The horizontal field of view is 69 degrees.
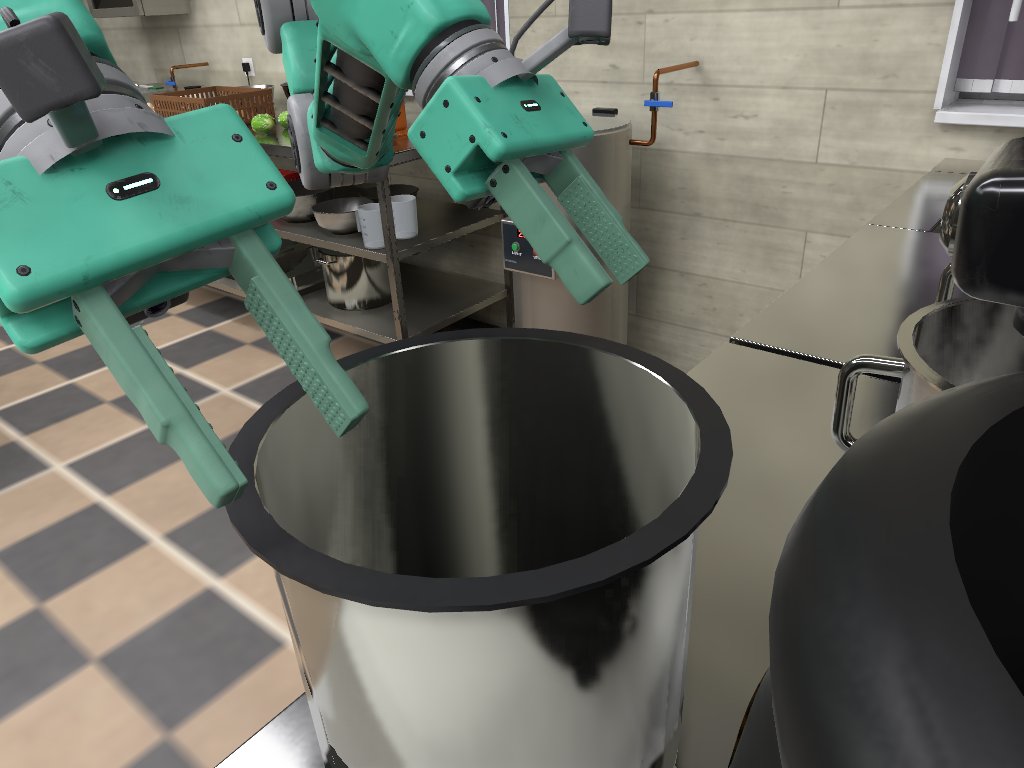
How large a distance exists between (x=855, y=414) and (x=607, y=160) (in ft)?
4.87

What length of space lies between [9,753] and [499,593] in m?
1.65

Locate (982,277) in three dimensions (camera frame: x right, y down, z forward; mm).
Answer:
(253, -57, 397)

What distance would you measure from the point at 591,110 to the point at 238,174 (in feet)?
7.80

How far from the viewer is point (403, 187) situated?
290.4 centimetres

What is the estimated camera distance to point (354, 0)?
44.5 cm

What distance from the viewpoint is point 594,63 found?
2414mm

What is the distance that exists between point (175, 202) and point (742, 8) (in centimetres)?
218.2

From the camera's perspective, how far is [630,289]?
2.68m

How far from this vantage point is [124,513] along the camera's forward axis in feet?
6.96

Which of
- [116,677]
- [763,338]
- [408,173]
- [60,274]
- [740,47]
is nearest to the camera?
[60,274]

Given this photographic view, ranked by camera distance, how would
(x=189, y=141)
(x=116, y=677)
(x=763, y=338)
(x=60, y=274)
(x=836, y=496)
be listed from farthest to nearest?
(x=116, y=677) → (x=763, y=338) → (x=189, y=141) → (x=60, y=274) → (x=836, y=496)

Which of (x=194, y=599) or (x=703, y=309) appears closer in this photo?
(x=194, y=599)

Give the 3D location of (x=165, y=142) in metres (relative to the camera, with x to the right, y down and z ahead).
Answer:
(-0.134, -0.093, 0.285)

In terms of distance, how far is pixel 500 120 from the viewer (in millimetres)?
405

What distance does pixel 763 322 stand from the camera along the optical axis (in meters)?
1.01

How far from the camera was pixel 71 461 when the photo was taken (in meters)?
2.38

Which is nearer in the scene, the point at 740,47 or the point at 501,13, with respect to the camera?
the point at 740,47

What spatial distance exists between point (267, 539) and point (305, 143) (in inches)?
22.12

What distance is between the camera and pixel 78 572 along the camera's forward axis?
6.256 feet

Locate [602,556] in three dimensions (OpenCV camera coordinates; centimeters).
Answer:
(3.6, 6.8, 29.3)

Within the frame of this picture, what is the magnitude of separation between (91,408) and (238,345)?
2.062 ft
